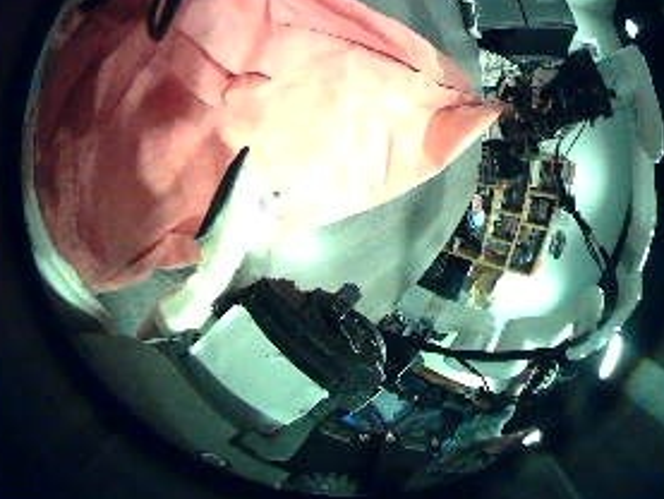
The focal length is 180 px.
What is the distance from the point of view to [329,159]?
131 millimetres

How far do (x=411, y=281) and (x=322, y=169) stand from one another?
0.363 meters

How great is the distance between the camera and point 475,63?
289 millimetres

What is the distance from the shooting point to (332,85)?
0.321 feet

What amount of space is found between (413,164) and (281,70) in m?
0.200

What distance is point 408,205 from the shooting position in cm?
26.9

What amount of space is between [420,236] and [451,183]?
0.581 feet

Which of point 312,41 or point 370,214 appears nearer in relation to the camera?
point 312,41

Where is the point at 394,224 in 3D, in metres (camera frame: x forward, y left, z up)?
(0.263, -0.092, 0.033)

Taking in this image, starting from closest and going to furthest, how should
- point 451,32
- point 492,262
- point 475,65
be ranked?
1. point 451,32
2. point 475,65
3. point 492,262

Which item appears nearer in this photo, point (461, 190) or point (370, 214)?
point (370, 214)

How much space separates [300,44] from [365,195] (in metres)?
0.147

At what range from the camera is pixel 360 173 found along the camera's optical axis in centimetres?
15.9

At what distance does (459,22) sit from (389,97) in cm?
55.1

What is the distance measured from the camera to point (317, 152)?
4.81 inches

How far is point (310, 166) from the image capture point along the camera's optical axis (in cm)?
12.5

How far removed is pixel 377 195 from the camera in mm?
187

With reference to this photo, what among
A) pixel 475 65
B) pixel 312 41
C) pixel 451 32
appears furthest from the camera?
pixel 475 65

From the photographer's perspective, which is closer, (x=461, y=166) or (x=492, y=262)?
(x=461, y=166)

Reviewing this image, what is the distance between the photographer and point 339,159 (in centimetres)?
13.7

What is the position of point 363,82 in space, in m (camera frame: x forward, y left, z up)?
(0.110, -0.026, 0.142)

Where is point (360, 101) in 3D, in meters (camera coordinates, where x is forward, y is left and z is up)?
(0.119, -0.024, 0.125)

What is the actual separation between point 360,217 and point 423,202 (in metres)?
0.164
